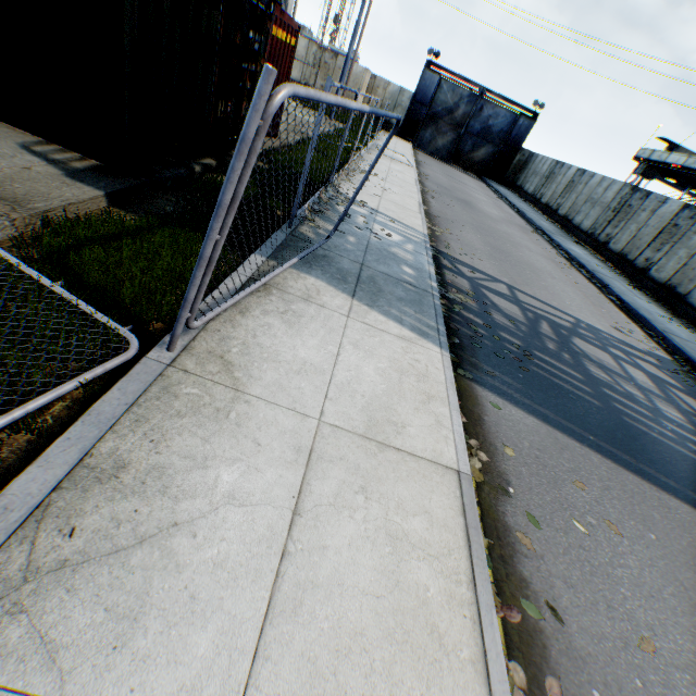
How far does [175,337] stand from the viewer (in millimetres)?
2863

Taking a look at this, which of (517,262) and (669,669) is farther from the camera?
(517,262)

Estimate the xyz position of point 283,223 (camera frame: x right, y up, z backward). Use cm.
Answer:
(-124, 238, -664)

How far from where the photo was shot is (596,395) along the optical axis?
5.83 metres

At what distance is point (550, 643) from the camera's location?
2.46 metres

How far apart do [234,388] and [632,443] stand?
18.3ft

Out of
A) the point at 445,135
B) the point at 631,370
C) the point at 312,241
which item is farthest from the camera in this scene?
the point at 445,135

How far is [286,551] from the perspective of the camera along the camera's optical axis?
6.93 ft

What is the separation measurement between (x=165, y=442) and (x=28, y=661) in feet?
3.74

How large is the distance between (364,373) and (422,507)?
146cm

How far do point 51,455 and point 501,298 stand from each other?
8105mm

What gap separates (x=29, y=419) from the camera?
2.25m

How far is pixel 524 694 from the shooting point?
2.17 metres

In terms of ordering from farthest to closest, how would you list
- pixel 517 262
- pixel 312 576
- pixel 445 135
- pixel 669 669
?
pixel 445 135, pixel 517 262, pixel 669 669, pixel 312 576

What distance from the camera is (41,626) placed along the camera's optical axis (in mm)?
1531

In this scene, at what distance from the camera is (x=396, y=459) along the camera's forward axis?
2971mm

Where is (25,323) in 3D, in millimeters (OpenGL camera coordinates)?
(-2528, 192, -2729)

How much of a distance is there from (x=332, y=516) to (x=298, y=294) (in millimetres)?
2840

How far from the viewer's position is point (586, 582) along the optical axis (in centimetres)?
296

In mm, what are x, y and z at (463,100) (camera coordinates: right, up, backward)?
(10390, 22195, -31219)

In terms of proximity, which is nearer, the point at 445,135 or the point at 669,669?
the point at 669,669

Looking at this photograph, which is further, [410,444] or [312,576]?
[410,444]

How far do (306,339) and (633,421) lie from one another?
18.0ft
